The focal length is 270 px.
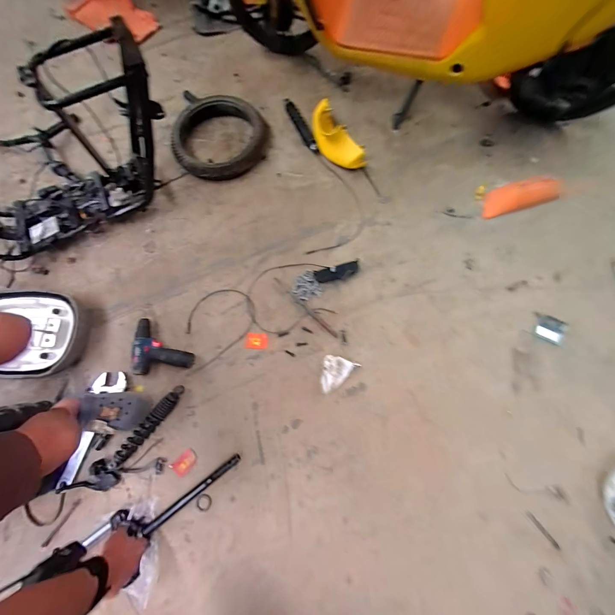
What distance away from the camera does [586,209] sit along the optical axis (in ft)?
3.190

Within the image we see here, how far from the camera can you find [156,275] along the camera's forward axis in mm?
943

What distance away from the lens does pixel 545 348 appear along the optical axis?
2.902 ft

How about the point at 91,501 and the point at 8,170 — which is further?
the point at 8,170

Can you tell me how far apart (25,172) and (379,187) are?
132.5 cm

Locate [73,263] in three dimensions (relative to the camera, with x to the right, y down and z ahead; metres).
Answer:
(-0.816, -0.153, 0.937)

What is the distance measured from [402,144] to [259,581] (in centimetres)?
151.7

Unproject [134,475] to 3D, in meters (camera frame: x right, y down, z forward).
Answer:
(-0.518, 0.504, 0.808)

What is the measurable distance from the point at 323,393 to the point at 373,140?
963 millimetres

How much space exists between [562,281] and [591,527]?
0.725 meters

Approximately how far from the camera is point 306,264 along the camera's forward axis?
0.931m

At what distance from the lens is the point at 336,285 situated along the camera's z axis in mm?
916

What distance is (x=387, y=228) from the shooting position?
98.6 centimetres

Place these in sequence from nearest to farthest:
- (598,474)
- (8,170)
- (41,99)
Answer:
(41,99), (598,474), (8,170)

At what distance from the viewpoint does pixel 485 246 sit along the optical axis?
96.0 centimetres

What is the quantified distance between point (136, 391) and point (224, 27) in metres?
1.375

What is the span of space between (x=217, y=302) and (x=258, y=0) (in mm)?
1001

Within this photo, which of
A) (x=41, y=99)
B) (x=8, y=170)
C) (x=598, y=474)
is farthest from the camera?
(x=8, y=170)

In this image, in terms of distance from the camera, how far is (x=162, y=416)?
801 mm

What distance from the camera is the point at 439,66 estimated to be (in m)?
0.895

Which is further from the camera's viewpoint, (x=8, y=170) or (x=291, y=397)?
(x=8, y=170)

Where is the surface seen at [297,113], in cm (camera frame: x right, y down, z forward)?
(-4.0, -74.0, 102.3)
